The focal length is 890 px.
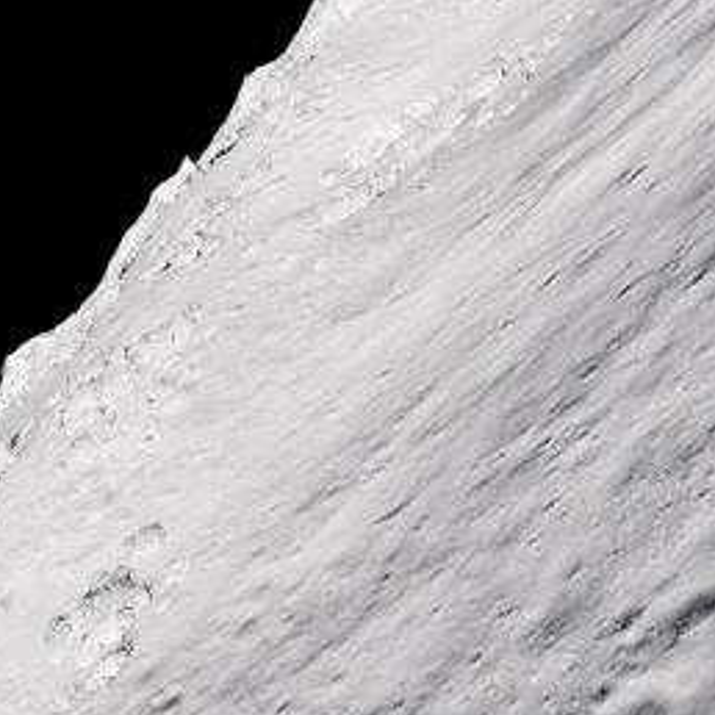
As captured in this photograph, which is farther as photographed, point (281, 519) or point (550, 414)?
point (281, 519)

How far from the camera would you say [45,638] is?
23.7 metres

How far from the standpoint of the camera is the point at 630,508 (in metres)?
11.6

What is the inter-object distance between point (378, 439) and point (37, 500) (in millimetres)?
17195

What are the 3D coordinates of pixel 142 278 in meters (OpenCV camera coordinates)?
(-10.47, -3.85, 41.75)

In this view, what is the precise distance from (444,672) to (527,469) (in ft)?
11.3

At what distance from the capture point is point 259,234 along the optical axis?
3648cm

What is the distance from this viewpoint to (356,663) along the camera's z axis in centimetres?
1368

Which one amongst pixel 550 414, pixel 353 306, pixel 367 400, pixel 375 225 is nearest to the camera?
pixel 550 414

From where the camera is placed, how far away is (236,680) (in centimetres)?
1625

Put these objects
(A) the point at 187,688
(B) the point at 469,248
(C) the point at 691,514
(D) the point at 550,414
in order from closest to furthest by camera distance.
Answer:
(C) the point at 691,514
(D) the point at 550,414
(A) the point at 187,688
(B) the point at 469,248

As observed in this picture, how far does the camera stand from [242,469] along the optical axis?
23619 mm

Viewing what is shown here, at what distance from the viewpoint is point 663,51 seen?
2401cm

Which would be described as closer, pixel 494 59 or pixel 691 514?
pixel 691 514

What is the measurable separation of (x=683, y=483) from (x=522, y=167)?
16153 mm

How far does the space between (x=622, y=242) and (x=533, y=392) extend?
3.65 metres

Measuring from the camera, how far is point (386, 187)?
3183 centimetres

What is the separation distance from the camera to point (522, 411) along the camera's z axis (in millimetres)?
15597

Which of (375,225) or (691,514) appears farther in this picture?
(375,225)

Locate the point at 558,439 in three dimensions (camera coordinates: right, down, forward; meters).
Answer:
(2.78, 1.15, 14.08)

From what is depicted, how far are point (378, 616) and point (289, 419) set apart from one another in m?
10.3

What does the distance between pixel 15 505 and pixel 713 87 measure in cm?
2642

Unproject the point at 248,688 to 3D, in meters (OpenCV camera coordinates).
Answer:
(-1.99, 5.71, 15.67)
